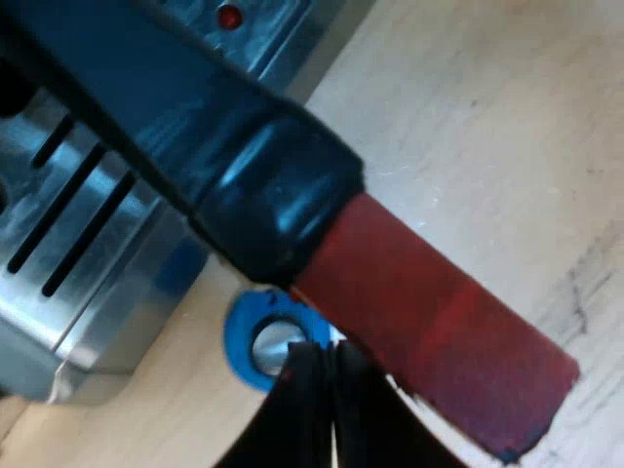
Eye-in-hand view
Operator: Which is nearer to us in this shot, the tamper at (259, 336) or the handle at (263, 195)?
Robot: the handle
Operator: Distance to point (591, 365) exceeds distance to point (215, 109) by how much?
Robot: 207 millimeters
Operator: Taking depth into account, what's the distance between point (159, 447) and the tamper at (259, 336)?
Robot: 68 millimeters
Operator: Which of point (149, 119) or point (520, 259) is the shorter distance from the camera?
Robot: point (149, 119)
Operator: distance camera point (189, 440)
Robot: 272 millimeters
